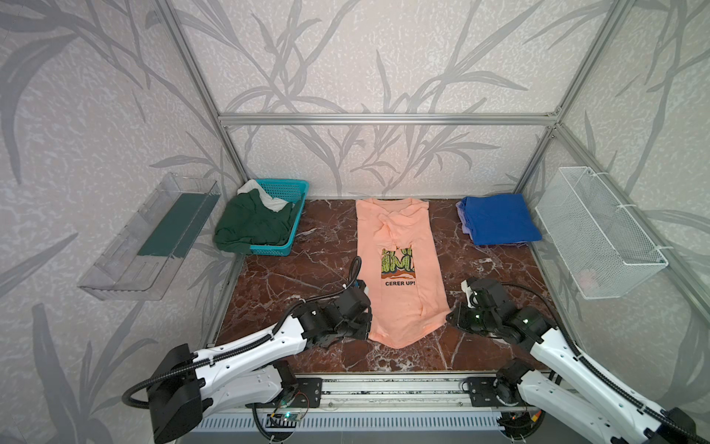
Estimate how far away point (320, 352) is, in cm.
82.6
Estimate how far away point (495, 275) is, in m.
0.996
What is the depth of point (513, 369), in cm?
66.5
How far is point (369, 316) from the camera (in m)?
0.693
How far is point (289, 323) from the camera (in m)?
0.532
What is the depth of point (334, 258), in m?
1.042
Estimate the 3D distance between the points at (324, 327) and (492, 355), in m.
0.562
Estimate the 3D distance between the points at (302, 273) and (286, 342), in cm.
50.9
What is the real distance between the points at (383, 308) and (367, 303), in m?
0.305
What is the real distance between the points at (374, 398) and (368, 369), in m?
0.075
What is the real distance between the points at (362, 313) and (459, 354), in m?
0.354
